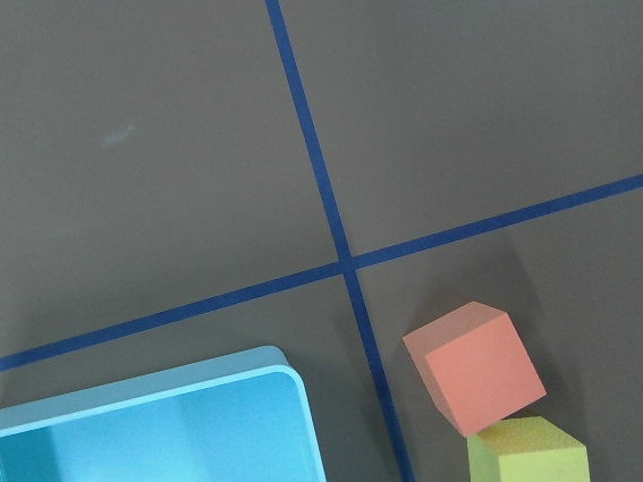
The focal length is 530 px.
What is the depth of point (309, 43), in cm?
41.0
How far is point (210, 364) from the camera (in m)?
0.37
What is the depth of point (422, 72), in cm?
41.3
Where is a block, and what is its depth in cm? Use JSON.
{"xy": [470, 357], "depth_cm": 34.9}
